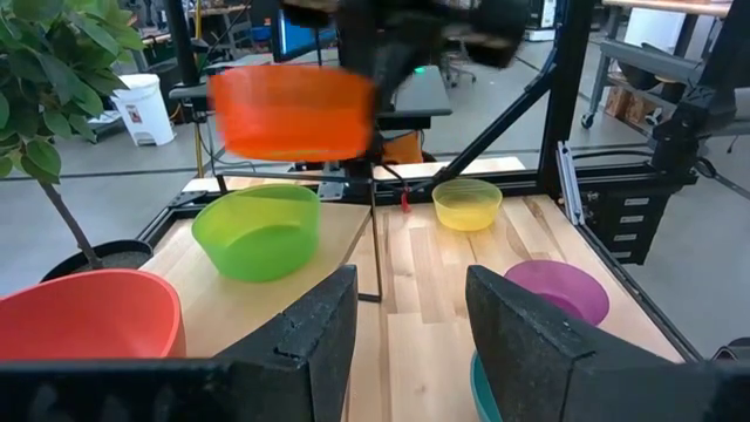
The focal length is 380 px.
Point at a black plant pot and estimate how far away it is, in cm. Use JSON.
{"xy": [123, 253], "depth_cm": 50.4}
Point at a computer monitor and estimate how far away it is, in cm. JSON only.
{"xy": [293, 39], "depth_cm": 89.7}
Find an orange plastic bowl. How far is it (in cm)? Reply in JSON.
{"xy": [97, 314], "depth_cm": 25.3}
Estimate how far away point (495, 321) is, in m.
0.086
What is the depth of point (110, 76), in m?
0.359
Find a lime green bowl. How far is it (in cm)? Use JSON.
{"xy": [256, 226], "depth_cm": 40.5}
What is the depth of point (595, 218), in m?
0.742
